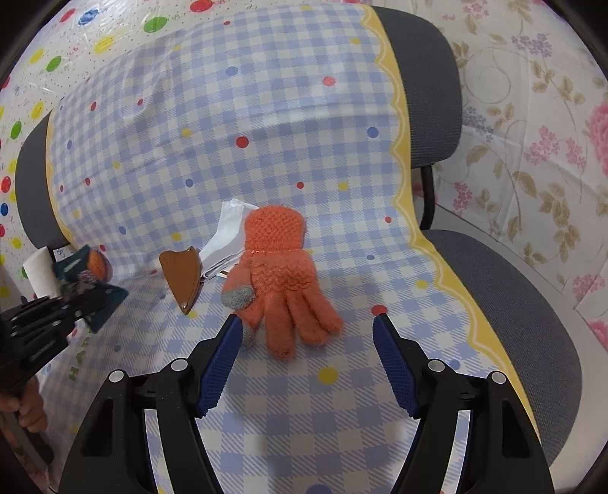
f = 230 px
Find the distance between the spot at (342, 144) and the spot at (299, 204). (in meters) I get 0.096 m.
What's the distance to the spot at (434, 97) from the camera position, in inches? The camera is 8.9 in from the spot at (434, 97).
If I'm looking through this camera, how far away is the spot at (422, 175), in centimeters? It's 30.2 cm away.
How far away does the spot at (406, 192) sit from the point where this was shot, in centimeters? 29.5 cm, roughly.
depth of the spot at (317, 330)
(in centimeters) Depth: 18.2 cm.
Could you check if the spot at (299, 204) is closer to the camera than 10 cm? No.
